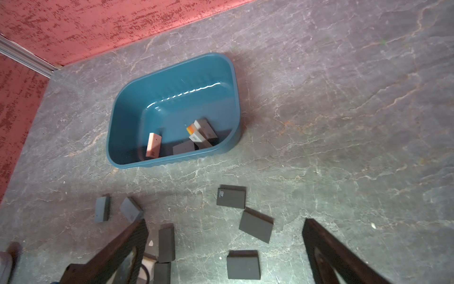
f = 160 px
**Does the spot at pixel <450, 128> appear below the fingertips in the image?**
No.

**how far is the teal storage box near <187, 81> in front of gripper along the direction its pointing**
~10.7 inches.

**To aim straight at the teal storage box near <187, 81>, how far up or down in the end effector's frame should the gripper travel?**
Up by 1.7 inches.

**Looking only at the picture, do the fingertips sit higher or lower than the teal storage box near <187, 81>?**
Lower.

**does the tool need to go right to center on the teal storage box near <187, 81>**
No.

